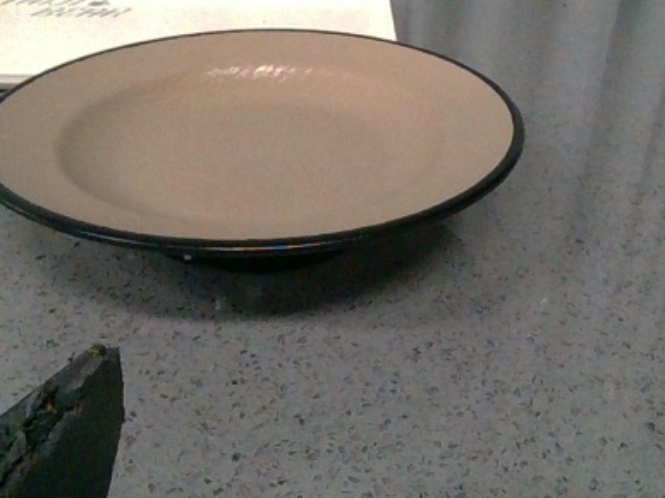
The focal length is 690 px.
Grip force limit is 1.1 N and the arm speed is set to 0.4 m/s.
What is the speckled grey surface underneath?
the plate with the dark rim
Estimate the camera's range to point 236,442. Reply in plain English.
About 19.5 centimetres from the camera.
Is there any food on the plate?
No, the plate is empty.
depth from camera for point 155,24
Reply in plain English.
Depth: 55.3 centimetres.
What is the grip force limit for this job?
The grip force limit is 1.1 N.
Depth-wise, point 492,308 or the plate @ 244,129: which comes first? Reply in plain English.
I'd say point 492,308.
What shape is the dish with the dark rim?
round
